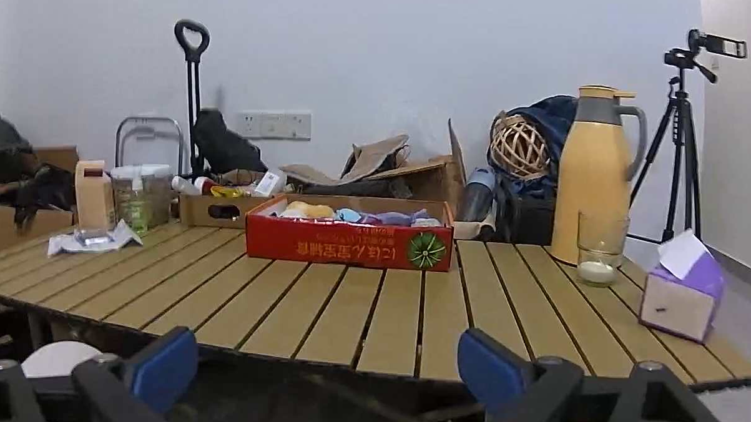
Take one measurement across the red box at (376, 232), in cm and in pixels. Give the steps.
Actual size ≈ 32.1 cm
Endpoints: (245, 226), (452, 236)
Size in pixels = √((452 - 245)² + (236 - 226)²) = 207 px
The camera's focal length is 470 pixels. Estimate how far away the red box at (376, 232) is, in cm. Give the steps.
Distance from the camera = focal length × actual size / size in pixels = 470 × 32.1 / 207 = 72.9 cm
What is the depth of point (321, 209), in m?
0.89
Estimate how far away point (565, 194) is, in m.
0.71
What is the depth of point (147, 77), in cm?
153.8
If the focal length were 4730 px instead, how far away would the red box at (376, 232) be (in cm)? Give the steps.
Distance from the camera = focal length × actual size / size in pixels = 4730 × 32.1 / 207 = 733.5 cm
